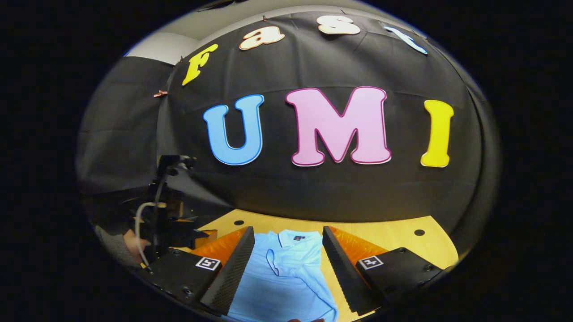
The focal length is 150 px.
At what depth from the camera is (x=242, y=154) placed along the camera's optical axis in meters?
0.594

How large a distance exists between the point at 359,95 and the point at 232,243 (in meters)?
0.533

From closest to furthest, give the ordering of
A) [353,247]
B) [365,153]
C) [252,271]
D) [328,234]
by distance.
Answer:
[353,247] < [328,234] < [252,271] < [365,153]

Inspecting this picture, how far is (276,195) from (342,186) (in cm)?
28.6

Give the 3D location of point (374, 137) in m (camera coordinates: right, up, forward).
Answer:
(0.293, 0.106, 0.414)

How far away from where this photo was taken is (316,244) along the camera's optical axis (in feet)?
1.466

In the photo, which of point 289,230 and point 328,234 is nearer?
point 328,234

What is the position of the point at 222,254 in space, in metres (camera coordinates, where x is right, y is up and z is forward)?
(-0.050, -0.079, 0.083)

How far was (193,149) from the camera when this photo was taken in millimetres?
695

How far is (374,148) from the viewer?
424 mm

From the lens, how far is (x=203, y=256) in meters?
0.073

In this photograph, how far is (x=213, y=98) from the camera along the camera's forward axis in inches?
22.19

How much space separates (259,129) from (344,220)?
57.5 cm

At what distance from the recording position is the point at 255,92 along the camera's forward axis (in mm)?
501

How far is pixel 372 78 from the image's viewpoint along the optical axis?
347 mm

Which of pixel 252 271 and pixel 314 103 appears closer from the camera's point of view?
pixel 252 271

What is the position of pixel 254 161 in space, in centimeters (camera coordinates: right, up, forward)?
(-13.6, 1.5, 59.4)

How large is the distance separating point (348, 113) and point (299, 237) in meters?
0.557

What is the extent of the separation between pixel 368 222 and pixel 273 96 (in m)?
0.724

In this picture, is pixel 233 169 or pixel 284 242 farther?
pixel 233 169

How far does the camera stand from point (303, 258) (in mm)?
374

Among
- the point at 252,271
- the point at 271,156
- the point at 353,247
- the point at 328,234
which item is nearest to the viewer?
the point at 353,247

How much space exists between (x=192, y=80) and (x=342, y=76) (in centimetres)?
81.7
